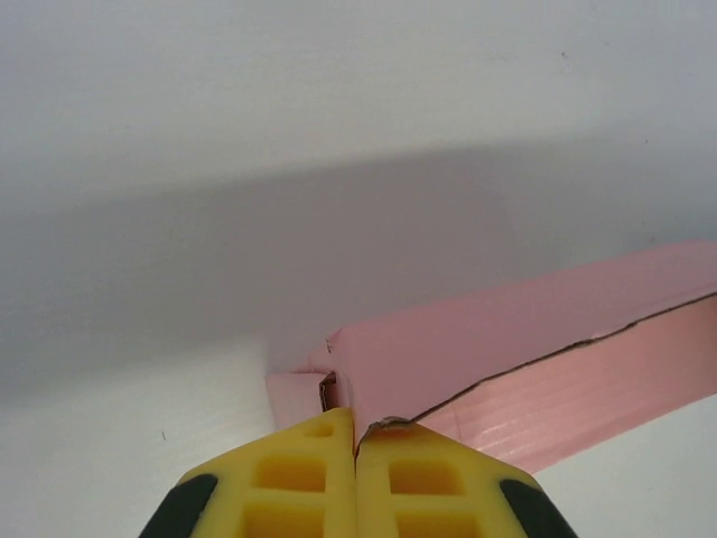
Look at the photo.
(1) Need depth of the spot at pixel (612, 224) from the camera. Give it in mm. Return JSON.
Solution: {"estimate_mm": 274}
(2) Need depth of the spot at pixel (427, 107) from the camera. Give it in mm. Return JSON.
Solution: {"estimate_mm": 245}
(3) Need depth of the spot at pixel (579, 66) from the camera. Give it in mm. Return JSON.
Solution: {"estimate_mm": 290}
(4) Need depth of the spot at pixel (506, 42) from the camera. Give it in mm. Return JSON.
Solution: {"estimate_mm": 273}
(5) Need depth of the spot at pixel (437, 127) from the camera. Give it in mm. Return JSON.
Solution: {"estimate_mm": 245}
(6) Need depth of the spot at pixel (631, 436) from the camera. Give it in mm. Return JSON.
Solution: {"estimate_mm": 250}
